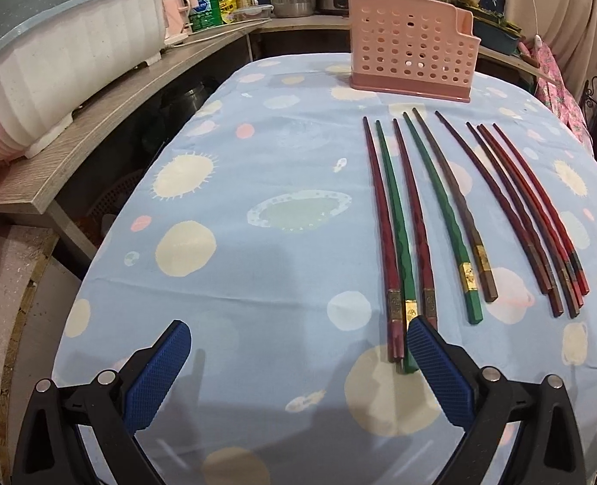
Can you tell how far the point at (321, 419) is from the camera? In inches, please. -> 4.2 in
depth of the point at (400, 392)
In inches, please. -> 4.4 in
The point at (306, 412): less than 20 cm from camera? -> Yes
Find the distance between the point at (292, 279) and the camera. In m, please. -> 0.156 m
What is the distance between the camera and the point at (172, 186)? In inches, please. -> 8.7 in
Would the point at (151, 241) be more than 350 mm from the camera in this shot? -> No
